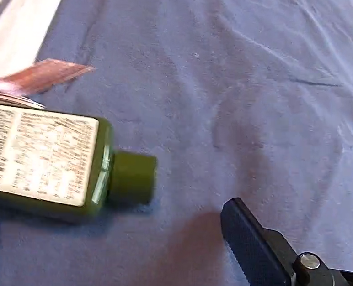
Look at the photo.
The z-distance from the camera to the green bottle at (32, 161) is 3.6 in.
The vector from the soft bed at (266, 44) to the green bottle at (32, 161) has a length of 7.0 in.
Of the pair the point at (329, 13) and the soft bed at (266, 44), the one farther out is the point at (329, 13).
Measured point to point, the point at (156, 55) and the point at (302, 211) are 4.7 in apart.
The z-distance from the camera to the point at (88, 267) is 3.8 in.
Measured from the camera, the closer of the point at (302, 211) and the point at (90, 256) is the point at (90, 256).
